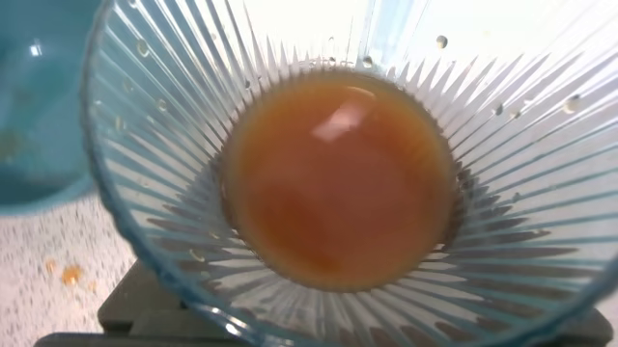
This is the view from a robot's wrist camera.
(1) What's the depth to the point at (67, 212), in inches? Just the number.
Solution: 11.0
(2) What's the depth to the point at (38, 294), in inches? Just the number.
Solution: 10.1
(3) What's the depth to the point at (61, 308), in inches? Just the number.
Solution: 10.0
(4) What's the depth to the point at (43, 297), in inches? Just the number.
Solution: 10.1
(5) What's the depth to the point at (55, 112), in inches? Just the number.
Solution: 12.0
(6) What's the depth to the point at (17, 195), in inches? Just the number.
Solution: 9.6
